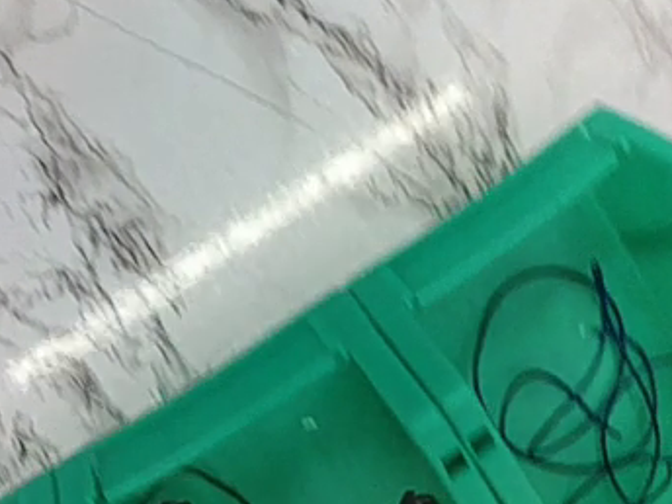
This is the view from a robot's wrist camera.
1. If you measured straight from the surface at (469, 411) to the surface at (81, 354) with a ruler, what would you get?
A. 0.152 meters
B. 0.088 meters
A.
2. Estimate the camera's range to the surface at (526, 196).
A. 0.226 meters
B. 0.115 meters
A.
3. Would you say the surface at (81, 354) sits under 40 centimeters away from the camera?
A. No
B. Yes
B.
